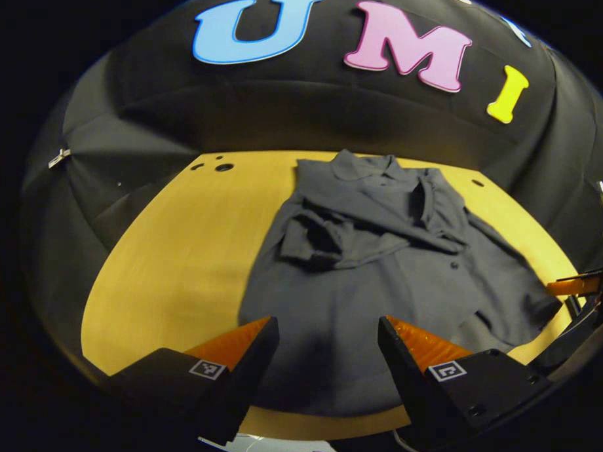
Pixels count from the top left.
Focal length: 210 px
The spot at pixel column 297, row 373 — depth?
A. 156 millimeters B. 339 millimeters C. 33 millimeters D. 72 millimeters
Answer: A
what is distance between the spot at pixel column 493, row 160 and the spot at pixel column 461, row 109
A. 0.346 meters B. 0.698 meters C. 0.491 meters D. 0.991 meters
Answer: A
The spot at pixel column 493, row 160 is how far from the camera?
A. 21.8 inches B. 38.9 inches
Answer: A
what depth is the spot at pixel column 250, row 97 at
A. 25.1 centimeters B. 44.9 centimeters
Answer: B
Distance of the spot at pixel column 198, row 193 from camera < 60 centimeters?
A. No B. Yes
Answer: B
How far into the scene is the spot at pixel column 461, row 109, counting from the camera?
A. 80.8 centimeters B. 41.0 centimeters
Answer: B
